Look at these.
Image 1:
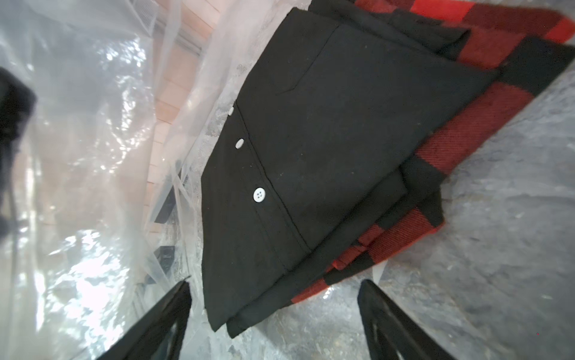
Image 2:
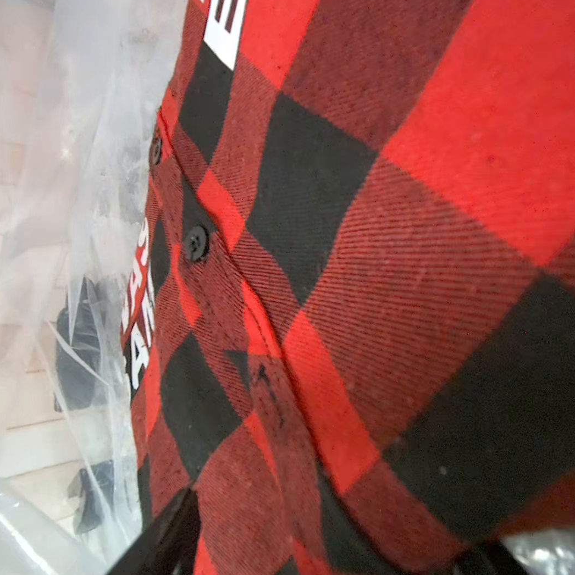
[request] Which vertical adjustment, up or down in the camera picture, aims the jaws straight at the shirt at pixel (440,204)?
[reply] Up
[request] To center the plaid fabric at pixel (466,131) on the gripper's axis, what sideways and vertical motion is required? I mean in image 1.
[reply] Right: 3.8 in / up: 2.4 in
